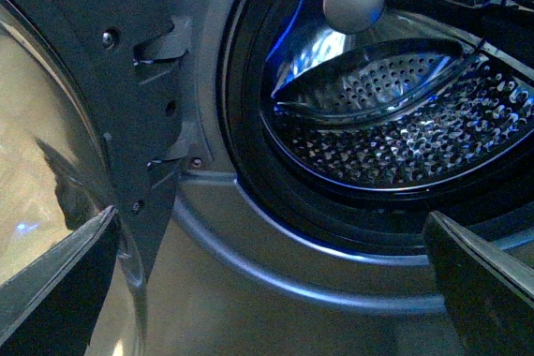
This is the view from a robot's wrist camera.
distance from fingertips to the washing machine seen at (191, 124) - 23.2 cm
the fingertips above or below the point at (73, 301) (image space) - above
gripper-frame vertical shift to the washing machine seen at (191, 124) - down by 7.5 cm
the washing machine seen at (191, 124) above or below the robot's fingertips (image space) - above
